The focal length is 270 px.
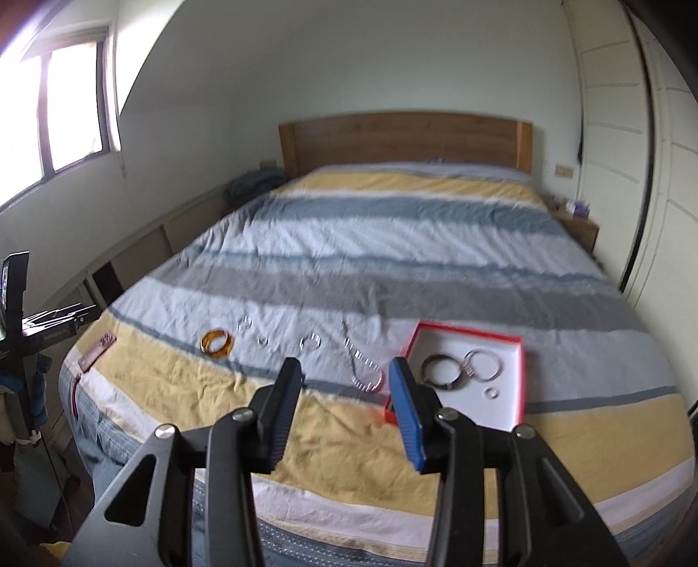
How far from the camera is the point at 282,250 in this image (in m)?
0.89

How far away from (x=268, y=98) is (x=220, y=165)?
2.176 feet

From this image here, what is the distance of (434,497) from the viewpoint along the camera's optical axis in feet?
0.84

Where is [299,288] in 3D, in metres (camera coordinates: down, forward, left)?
(-0.015, 0.688, 0.121)

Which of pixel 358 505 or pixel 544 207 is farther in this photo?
pixel 544 207

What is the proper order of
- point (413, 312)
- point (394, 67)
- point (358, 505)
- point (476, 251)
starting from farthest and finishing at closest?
1. point (394, 67)
2. point (476, 251)
3. point (413, 312)
4. point (358, 505)

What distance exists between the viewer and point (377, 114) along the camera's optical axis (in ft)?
5.03

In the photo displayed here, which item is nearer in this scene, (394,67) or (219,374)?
(219,374)

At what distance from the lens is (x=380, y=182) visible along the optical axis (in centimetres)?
140.8

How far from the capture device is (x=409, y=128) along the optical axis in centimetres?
152.7

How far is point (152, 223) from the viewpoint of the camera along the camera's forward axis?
1322 millimetres

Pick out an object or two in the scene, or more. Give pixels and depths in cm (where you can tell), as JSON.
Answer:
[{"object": "dark bangle", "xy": [441, 370]}, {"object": "amber bangle", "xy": [216, 343]}, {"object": "silver chain", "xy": [364, 370]}, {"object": "silver hoop", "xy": [482, 366]}, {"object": "wooden headboard", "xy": [405, 142], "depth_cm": 158.8}, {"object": "red-rimmed white box", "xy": [519, 374], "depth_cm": 36.2}]

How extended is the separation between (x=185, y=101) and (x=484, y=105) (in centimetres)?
204.8

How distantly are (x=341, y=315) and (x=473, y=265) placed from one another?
40.9cm

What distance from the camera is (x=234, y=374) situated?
1.531 feet

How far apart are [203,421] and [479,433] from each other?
0.46m

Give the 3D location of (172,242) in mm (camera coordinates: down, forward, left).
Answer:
(-346, 1505, 1166)

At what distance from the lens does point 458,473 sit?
0.177 ft
